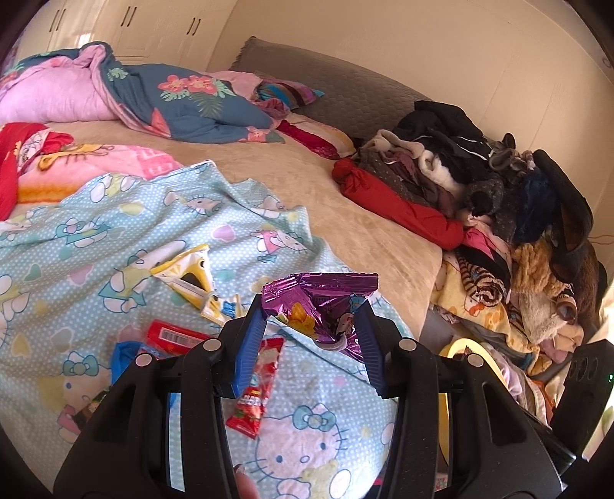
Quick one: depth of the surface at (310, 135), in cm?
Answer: 116.2 cm.
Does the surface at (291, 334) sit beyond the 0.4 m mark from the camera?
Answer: No.
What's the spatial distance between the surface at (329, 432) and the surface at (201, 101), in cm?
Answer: 87.0 cm.
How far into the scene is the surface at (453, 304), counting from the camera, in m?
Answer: 0.721 m.
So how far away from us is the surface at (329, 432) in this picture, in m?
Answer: 0.181 m.
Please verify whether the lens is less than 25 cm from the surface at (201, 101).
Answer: No.
